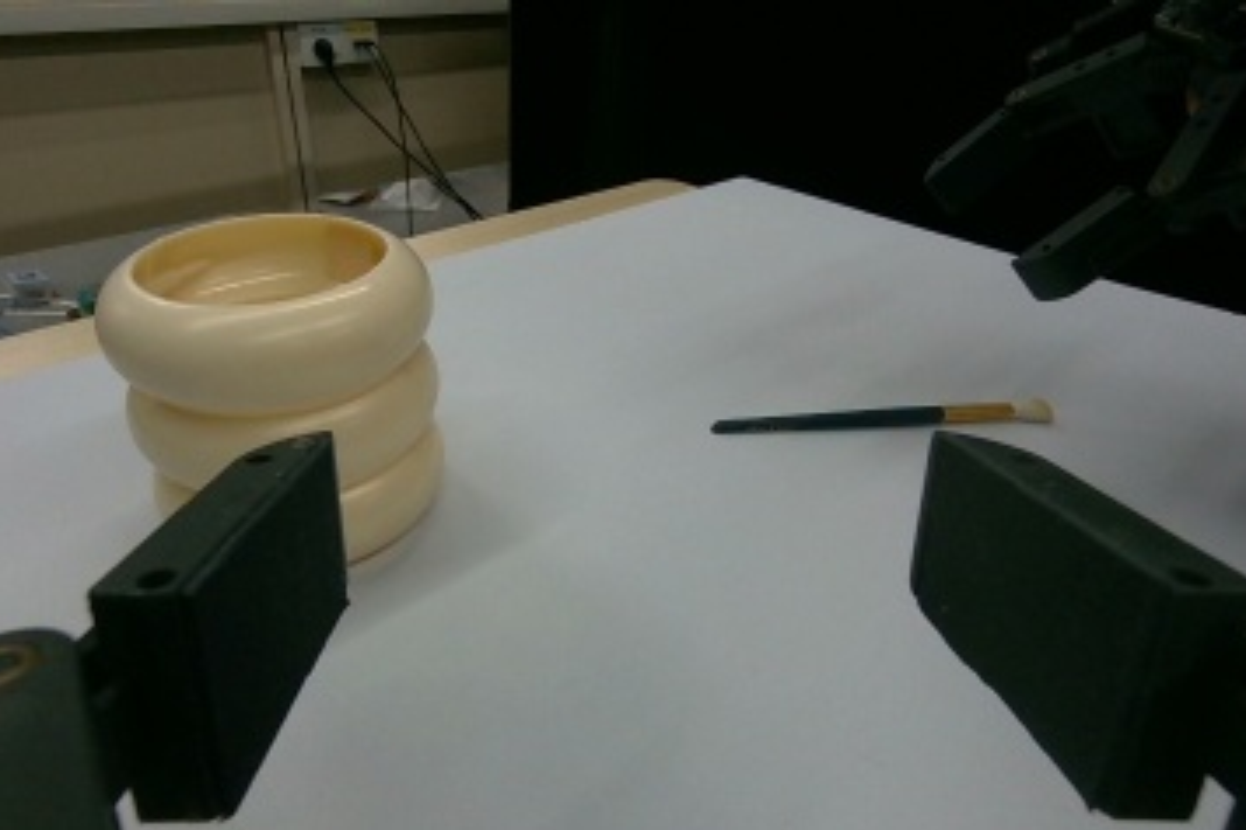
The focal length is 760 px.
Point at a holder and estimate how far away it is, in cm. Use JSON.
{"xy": [264, 376], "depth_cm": 21.4}
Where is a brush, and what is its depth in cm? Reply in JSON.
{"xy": [880, 418], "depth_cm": 35.6}
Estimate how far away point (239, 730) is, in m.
0.072
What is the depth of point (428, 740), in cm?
21.0
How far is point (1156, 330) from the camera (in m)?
0.464
